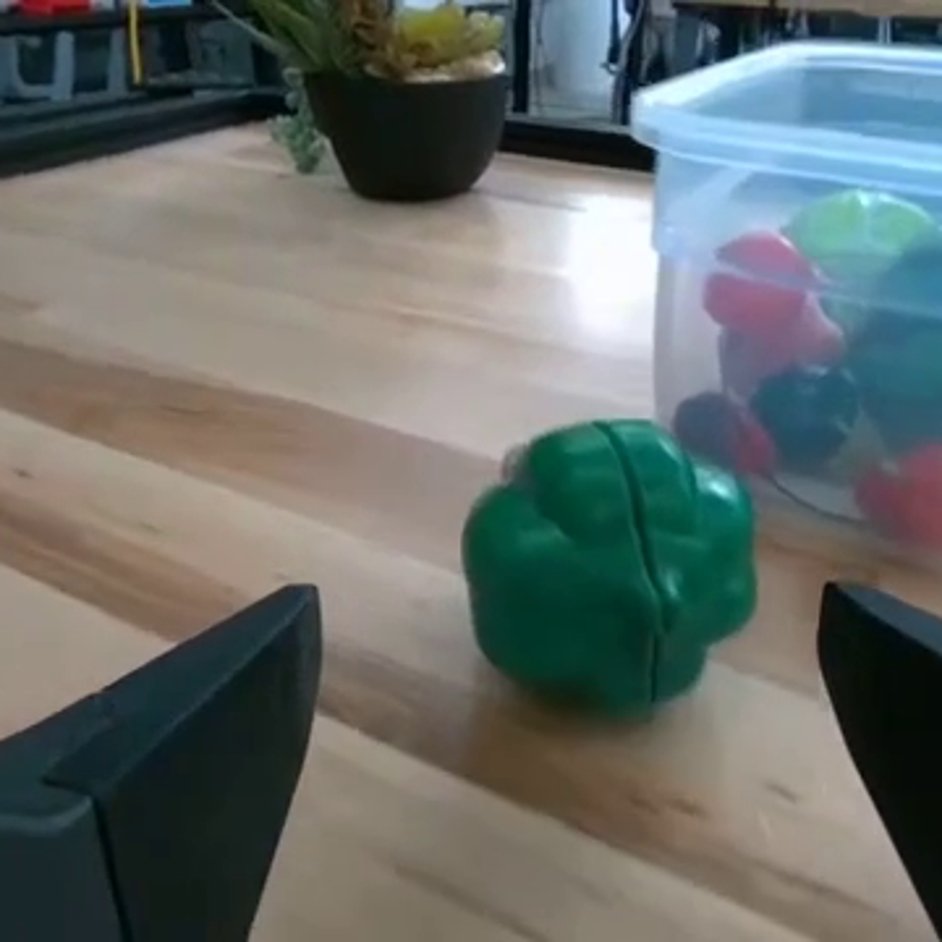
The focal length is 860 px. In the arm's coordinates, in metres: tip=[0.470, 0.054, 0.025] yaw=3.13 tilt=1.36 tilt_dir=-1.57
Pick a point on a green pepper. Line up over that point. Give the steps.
Green pepper: pixel (608, 566)
Going straight down, the gripper lands at: (572, 815)
Offset right in the image ≈ 0.006 m
Offset up in the image ≈ 0.016 m
Image right, in the arm's axes = (cos(yaw), sin(yaw)) = (cos(3.13), sin(3.13)) = (-1.000, 0.012)
Image up, in the arm's axes = (-sin(yaw), cos(yaw)) = (-0.012, -1.000)
Move = offset right · image right + offset up · image up = 0.006 · (-1.000, 0.012) + 0.016 · (-0.012, -1.000) = (-0.006, -0.016) m
Target = tip + move = (0.470, 0.054) + (-0.006, -0.016) = (0.464, 0.038) m
Length of the move = √((-0.006)² + (-0.016)²) = 0.017 m
Lined up before moving (within 0.02 m)? 0.017 < 0.02, so yes
